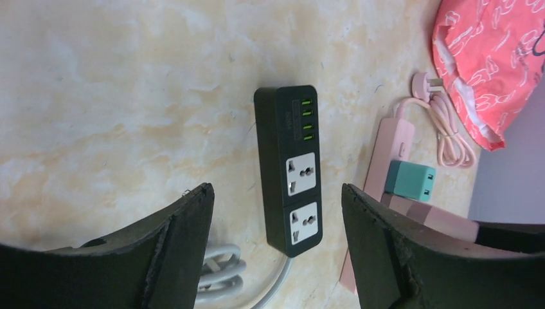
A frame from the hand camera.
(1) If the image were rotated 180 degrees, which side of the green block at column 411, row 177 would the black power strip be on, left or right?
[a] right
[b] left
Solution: [a] right
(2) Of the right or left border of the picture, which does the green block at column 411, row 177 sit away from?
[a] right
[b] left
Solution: [b] left
